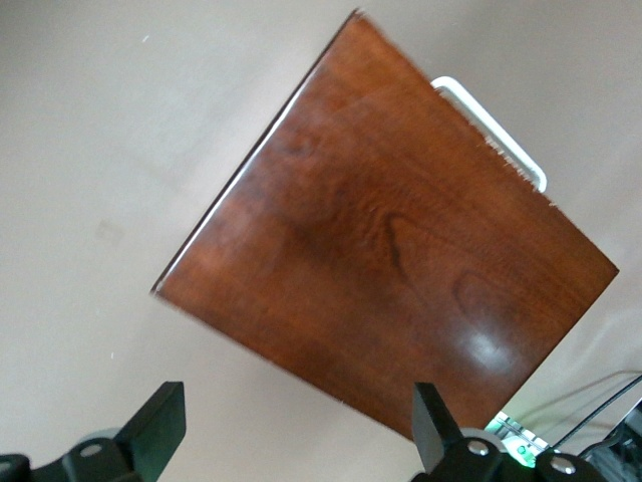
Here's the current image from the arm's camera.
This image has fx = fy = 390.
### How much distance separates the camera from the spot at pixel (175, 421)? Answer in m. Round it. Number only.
0.14

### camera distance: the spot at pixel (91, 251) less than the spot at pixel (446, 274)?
no

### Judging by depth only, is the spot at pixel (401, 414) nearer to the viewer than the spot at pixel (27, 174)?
yes

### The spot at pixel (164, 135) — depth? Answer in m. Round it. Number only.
0.45

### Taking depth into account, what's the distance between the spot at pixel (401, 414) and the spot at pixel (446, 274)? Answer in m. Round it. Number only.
0.14

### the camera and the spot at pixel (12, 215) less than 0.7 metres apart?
yes

